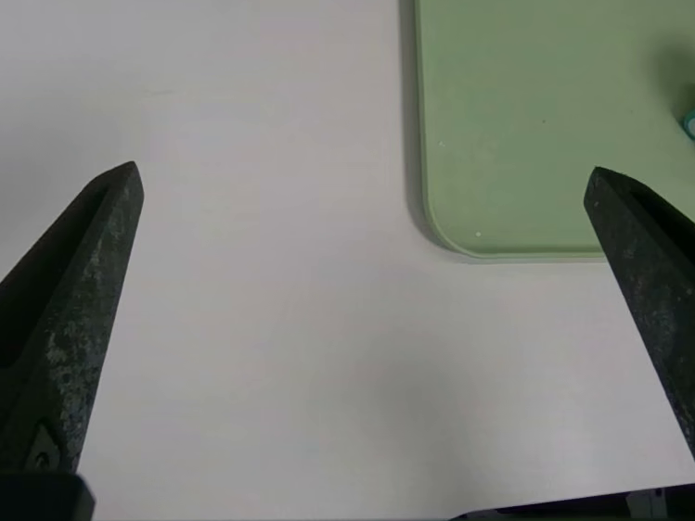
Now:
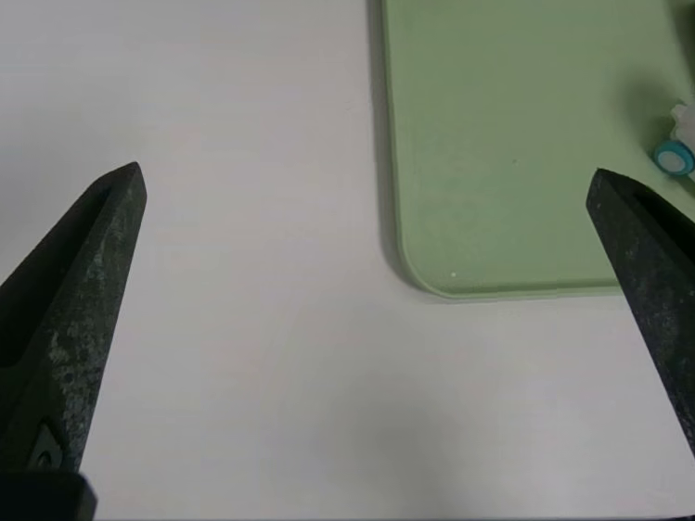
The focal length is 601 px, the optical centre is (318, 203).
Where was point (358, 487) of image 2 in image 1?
[381, 440]
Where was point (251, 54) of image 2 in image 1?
[282, 10]
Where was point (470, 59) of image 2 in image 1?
[501, 21]
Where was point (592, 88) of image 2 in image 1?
[623, 53]
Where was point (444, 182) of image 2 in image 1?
[472, 143]
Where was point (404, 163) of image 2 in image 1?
[432, 123]
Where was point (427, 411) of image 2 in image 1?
[450, 368]
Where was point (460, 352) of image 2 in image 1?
[484, 312]
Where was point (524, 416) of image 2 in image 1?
[546, 377]
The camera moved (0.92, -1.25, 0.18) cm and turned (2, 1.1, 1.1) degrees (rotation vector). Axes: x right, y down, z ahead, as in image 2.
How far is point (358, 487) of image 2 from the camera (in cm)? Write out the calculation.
In image 1: (381, 440)
Lens distortion: small
Without the rotation = (381, 440) rotated by (-2, -1.1, -1.1) degrees = (375, 463)
Disparity in y = 463 - 487 = -24 px
Pixels from centre = 463 - 203 = 260 px
Depth = (focal length * move down - pixels from centre * move ahead) / disparity = (601 * (-1.25) - 260 * 0.18) / (-24) = (-751.25 - 46.8) / (-24) = -798.05 / (-24) = 33.3 cm
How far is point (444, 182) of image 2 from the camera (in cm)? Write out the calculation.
In image 1: (472, 143)
Lens distortion: small
Without the rotation = (472, 143) rotated by (-2, -1.1, -1.1) degrees = (458, 162)
Disparity in y = 162 - 182 = -20 px
Pixels from centre = 162 - 203 = -41 px
Depth = (focal length * move down - pixels from centre * move ahead) / disparity = (601 * (-1.25) - (-41) * 0.18) / (-20) = (-751.25 - (-7.38)) / (-20) = -743.87 / (-20) = 37.2 cm
